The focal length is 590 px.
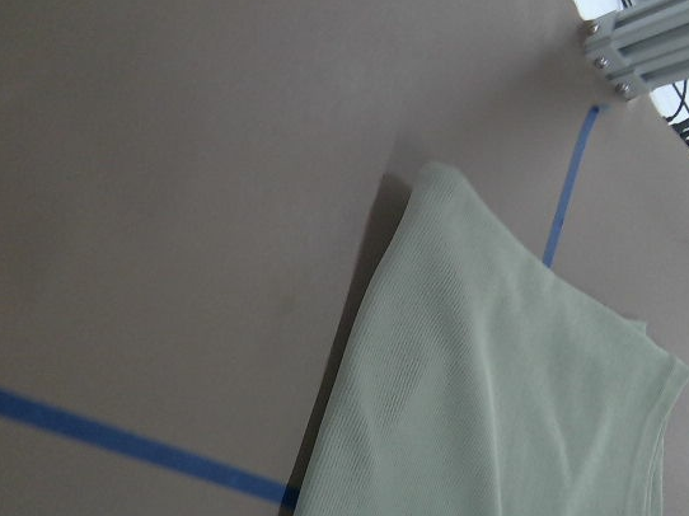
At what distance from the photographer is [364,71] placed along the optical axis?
33.5 cm

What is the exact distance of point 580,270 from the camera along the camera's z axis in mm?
434

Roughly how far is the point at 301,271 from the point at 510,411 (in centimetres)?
17.8

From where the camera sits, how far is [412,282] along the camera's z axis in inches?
13.30

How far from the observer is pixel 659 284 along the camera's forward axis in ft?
1.629

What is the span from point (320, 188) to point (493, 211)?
13.3cm

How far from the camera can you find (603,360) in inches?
17.32

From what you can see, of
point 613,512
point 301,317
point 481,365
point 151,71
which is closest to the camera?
point 151,71

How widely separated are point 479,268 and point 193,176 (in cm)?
18.6

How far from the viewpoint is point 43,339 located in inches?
9.25

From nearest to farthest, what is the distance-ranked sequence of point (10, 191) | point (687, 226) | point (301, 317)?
point (10, 191) → point (301, 317) → point (687, 226)

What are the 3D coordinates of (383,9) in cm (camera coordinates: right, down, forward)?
(2.3, -14.4, 34.6)

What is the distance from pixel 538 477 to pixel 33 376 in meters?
0.314

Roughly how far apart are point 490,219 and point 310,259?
4.90 inches

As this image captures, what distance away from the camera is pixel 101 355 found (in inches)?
9.68

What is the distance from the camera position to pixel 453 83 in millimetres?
374

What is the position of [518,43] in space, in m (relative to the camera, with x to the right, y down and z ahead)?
(0.121, -0.149, 0.413)

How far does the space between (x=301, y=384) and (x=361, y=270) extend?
2.77 inches

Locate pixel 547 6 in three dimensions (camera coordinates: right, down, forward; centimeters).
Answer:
(14.9, -18.4, 43.4)

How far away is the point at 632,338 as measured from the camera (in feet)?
1.517

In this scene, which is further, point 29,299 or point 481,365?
point 481,365

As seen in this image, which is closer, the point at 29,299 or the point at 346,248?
the point at 29,299

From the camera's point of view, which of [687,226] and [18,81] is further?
[687,226]
